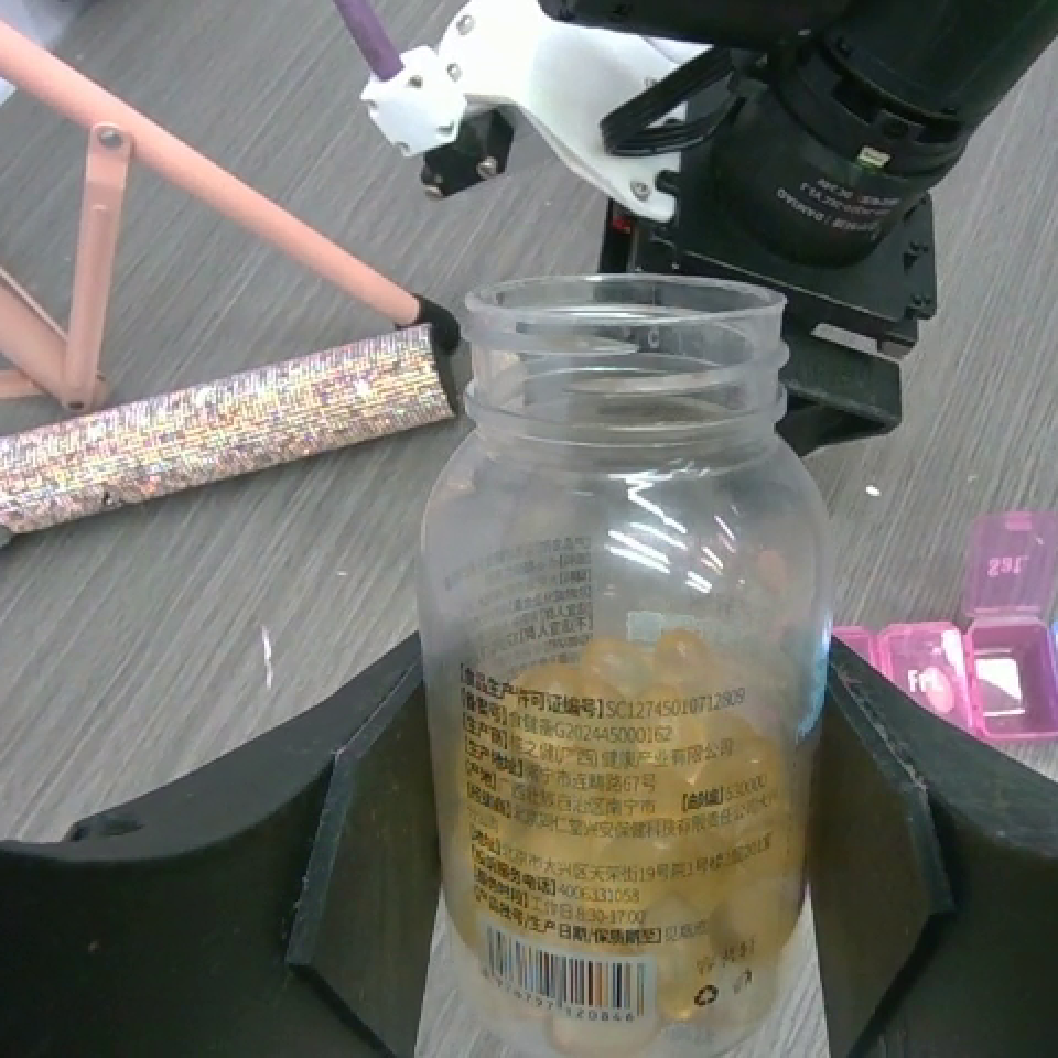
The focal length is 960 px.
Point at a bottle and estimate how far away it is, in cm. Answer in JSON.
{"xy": [622, 541], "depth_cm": 9.5}
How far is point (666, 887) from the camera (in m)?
0.104
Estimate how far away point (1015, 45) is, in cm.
19.7
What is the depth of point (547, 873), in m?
0.104
